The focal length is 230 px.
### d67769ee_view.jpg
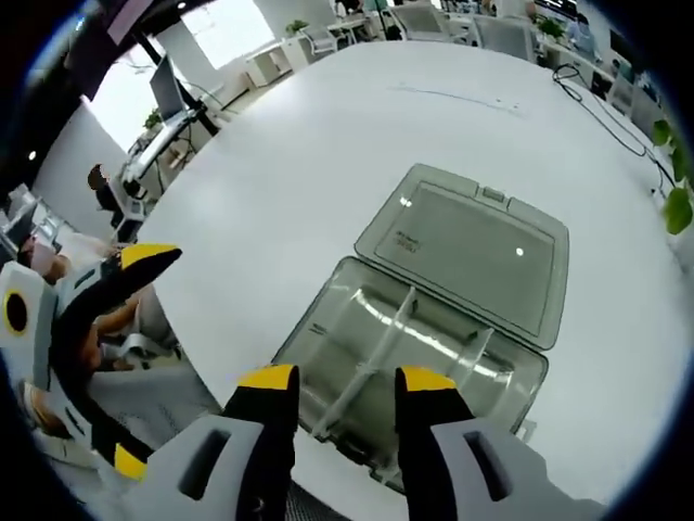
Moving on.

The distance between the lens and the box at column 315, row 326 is 6.4 in.
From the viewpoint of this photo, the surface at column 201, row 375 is 7.9 in away.
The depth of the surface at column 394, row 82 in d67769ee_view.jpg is 14.3 in.
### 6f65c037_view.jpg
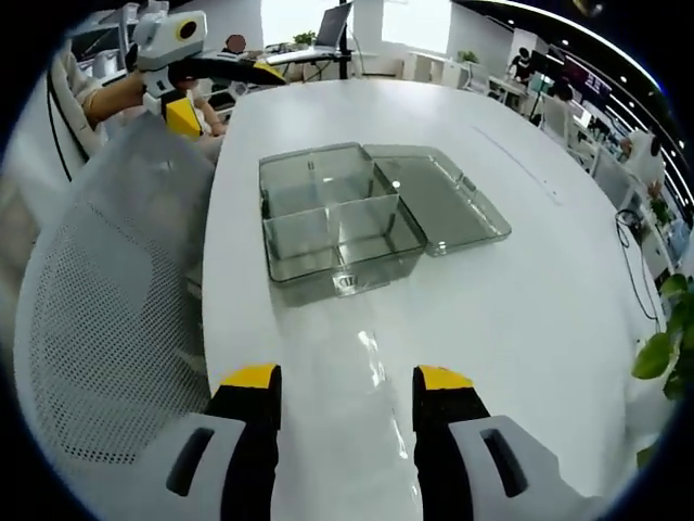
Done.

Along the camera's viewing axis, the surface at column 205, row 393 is 5.7 in out.
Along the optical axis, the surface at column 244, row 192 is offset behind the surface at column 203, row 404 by 4.7 in.
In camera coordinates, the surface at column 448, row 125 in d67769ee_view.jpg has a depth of 10.3 in.
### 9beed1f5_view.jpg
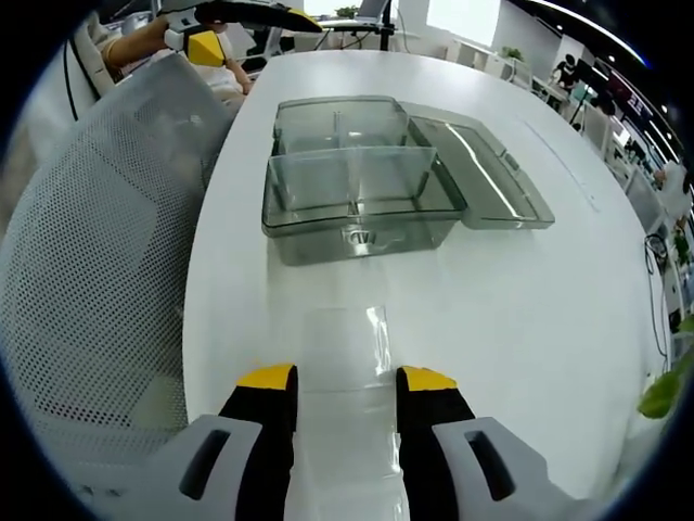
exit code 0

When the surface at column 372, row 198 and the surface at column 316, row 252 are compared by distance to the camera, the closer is the surface at column 316, row 252.
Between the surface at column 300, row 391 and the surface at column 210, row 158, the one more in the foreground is the surface at column 300, row 391.
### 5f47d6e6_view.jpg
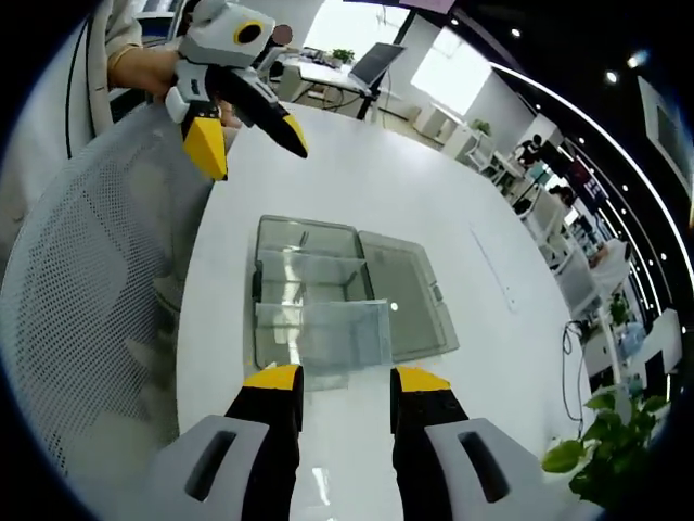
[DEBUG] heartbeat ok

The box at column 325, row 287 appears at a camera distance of 10.5 in.
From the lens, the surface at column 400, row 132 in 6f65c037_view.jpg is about 14.1 in away.
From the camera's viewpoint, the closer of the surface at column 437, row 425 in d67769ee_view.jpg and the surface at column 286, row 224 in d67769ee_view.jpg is the surface at column 437, row 425 in d67769ee_view.jpg.
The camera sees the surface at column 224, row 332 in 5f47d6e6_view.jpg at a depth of 7.6 in.
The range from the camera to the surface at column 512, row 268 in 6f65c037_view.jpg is 8.1 in.
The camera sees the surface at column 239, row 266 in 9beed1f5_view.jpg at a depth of 5.9 in.
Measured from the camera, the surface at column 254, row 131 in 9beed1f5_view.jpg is 9.1 in away.
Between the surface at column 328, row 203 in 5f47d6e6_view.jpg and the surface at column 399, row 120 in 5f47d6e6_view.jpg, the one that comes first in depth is the surface at column 328, row 203 in 5f47d6e6_view.jpg.
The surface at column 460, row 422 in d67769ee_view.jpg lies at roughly 2.3 in from the camera.
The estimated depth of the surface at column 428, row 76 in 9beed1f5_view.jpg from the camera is 14.7 in.
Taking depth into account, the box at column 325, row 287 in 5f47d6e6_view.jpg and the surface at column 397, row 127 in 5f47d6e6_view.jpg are 165.3 in apart.
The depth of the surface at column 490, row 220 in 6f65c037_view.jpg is 8.1 in.
